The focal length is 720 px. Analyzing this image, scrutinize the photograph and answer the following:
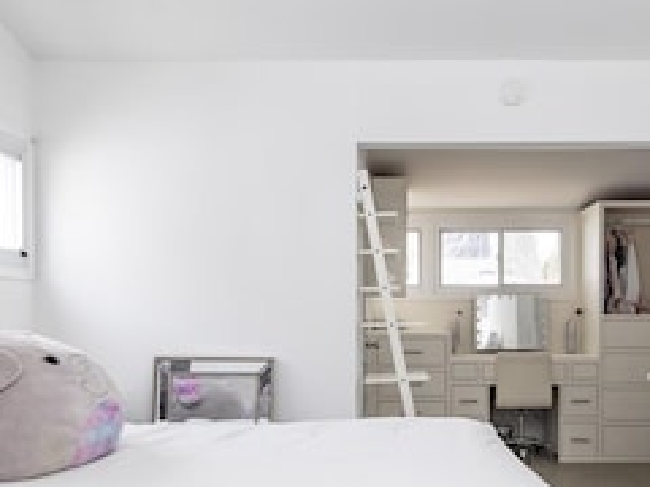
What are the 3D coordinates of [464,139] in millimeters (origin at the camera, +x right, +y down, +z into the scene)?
(713, -503, 3675)

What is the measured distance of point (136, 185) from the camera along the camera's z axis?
3.76 m

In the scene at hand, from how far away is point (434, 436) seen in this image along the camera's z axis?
209 cm

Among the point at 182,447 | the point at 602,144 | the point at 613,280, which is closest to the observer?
the point at 182,447

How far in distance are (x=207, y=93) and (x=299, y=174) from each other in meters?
0.61

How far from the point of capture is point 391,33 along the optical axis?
341cm

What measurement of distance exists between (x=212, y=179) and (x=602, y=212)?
331 cm

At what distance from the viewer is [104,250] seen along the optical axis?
3.74 metres

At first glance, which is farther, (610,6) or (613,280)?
(613,280)

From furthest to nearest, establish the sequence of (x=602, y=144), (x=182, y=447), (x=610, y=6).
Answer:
(x=602, y=144), (x=610, y=6), (x=182, y=447)

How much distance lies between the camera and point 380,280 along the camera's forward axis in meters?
3.81

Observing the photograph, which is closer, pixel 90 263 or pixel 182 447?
pixel 182 447

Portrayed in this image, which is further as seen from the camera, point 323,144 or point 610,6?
point 323,144

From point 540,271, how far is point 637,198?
98 centimetres

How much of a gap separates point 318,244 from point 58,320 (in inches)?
54.3

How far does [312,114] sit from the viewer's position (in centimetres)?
375

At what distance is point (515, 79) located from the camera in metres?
3.67

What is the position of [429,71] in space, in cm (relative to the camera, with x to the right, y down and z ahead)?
(54, -84, 372)

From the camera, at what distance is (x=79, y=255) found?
3741mm

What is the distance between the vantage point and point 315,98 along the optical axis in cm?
375

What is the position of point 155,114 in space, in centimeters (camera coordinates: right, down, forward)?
(-84, -62, 379)

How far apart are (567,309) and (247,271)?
3.37 m

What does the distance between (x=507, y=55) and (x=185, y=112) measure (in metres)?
1.63
